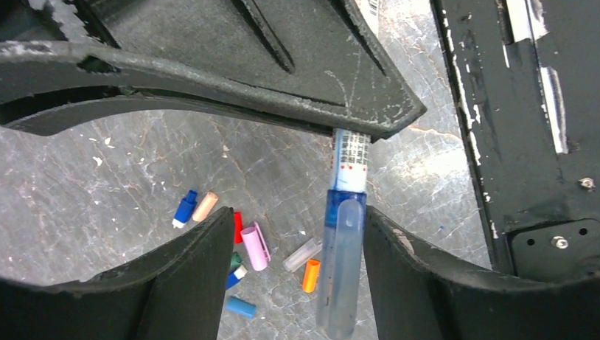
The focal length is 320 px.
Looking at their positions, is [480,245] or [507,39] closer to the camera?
[507,39]

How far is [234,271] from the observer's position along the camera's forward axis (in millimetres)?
324

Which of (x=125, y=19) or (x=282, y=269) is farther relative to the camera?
(x=282, y=269)

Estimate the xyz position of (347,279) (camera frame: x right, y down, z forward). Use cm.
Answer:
(1.4, 3.2, 9.1)

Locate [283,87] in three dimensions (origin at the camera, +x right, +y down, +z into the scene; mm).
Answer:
(-4, -22, 85)

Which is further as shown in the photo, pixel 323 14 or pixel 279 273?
pixel 279 273

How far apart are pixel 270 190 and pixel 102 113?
0.678ft

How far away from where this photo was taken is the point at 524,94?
259 mm

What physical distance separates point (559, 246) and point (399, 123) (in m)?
0.276

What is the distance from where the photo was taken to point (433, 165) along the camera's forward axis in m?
0.281

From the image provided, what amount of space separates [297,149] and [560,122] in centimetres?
21.9

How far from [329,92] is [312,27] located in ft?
0.061

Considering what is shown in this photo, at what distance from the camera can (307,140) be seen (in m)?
0.295

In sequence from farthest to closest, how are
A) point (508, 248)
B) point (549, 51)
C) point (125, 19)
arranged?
point (508, 248) → point (549, 51) → point (125, 19)

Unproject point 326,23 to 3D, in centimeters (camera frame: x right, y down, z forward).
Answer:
(0.7, -4.0, 8.7)

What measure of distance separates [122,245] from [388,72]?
35.6cm

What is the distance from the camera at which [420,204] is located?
0.945ft

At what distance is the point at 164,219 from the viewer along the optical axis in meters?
0.332

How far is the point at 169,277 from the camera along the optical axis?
75mm

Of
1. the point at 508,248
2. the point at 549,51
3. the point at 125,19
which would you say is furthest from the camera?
the point at 508,248

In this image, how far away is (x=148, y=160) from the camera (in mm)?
324

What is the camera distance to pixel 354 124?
0.287 ft

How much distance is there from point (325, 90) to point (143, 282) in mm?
64
